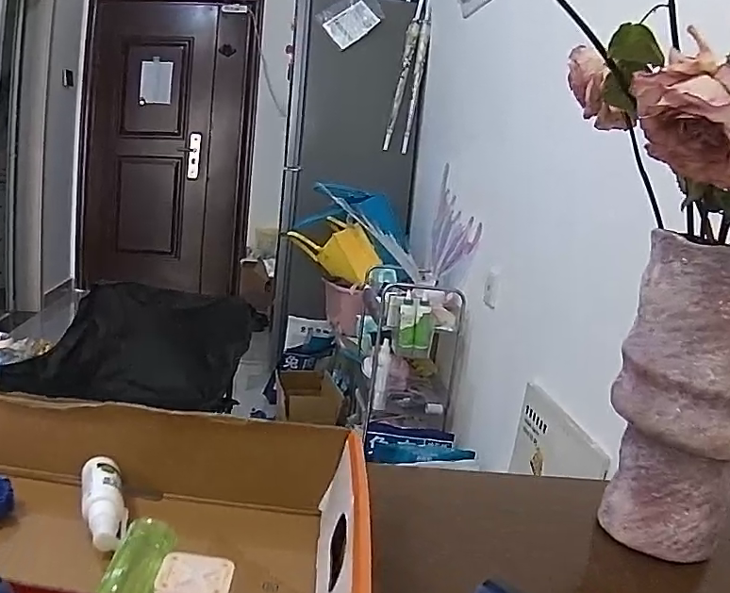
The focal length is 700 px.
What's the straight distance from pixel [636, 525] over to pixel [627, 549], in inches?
~0.8 inches

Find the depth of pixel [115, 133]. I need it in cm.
~444.7 centimeters

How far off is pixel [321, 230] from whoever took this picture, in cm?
~286.3 centimeters

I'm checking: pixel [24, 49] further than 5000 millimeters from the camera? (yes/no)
no

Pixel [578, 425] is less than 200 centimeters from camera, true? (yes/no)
yes

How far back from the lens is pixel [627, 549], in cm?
~50.0 centimeters

